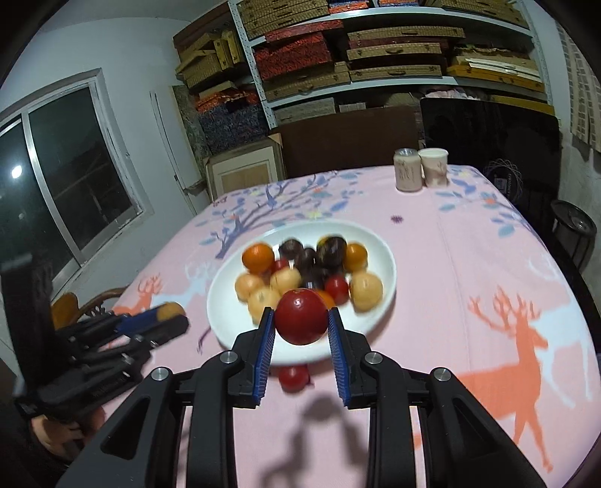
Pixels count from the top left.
<question>If the paper cup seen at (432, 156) and the red tomato seen at (301, 312) were swept leftward together in the camera's view, which of the paper cup or the red tomato seen at (301, 312) would be at the back, liable to be bumped from behind?
[A] the red tomato
[B] the paper cup</question>
<answer>B</answer>
<question>Someone says the red tomato seen at (301, 312) is farther from the camera than the paper cup. Are they right?
[A] no
[B] yes</question>
<answer>A</answer>
<question>Should the camera swing right or left to carry the paper cup away from the centre of the view?
[A] left
[B] right</question>
<answer>A</answer>
<question>Suppose the paper cup and the brownish-yellow fruit seen at (366, 285) were aligned directly in front of the lens, one behind the other. Which would be hidden, the paper cup or the brownish-yellow fruit seen at (366, 285)?
[A] the paper cup
[B] the brownish-yellow fruit</question>
<answer>A</answer>
